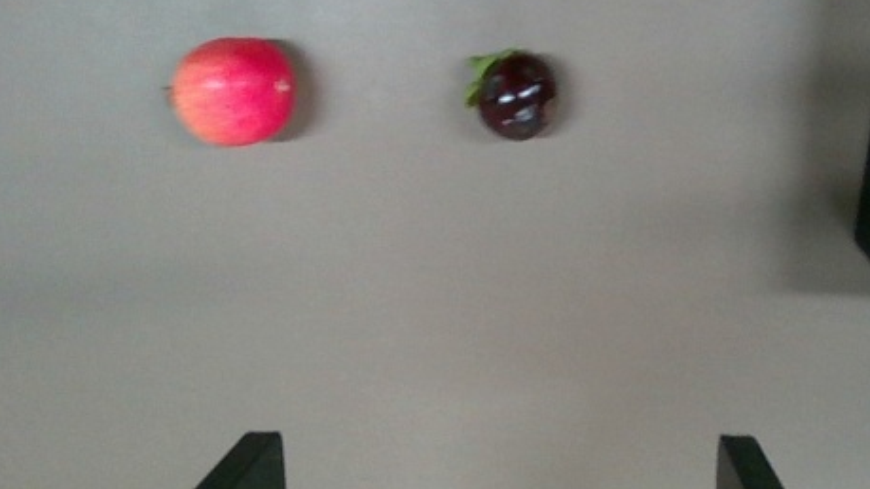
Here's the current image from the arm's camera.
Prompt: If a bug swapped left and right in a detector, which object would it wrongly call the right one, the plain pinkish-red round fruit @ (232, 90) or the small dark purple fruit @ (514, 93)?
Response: The plain pinkish-red round fruit.

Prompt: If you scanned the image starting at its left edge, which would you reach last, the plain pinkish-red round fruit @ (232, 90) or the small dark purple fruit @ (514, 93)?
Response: The small dark purple fruit.

